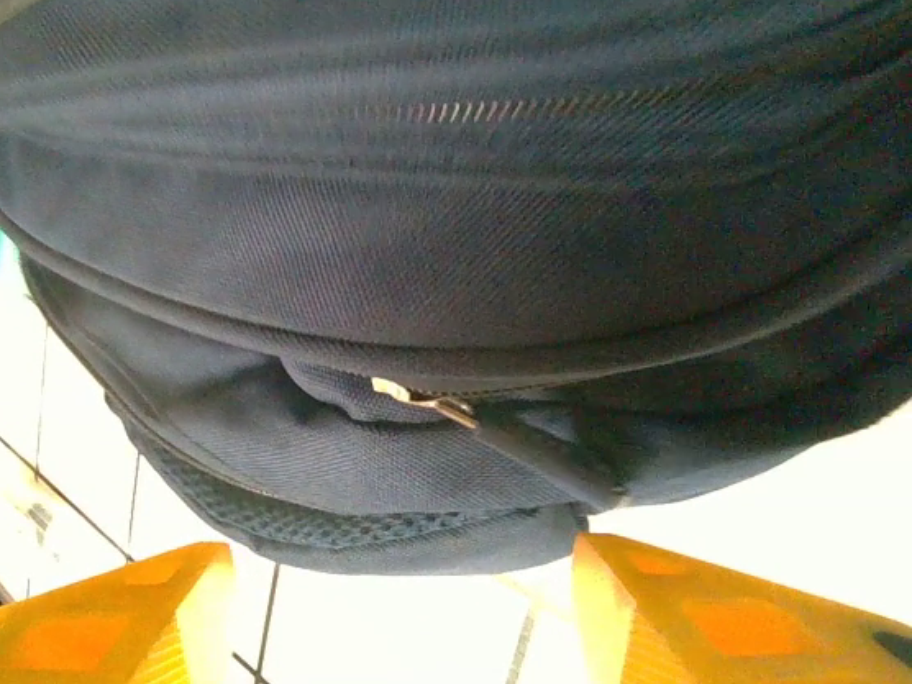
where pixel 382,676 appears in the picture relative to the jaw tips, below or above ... below
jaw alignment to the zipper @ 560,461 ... 2.6 centimeters to the right, 0.6 centimeters up
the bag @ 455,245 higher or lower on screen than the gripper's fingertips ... higher
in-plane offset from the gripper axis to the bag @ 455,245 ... 0.8 centimeters to the right, 4.1 centimeters up
